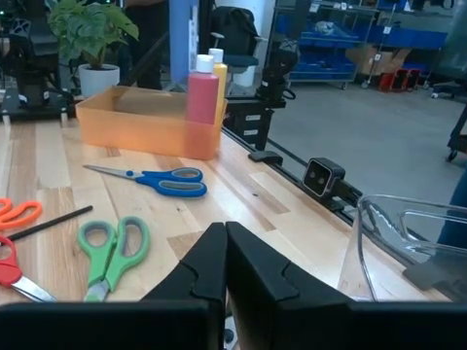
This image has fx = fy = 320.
Input: How wide must the gripper open to fit around the red bottle @ (202, 87)?
A. 7 centimeters
B. 5 centimeters
Output: B. 5 centimeters
Input: i need the depth for the white pot @ (98, 81)
A. 73 centimeters
B. 114 centimeters
C. 274 centimeters
D. 176 centimeters
Output: A. 73 centimeters
Input: Length of the red bottle @ (202, 87)?
A. 18 centimeters
B. 10 centimeters
C. 29 centimeters
Output: B. 10 centimeters
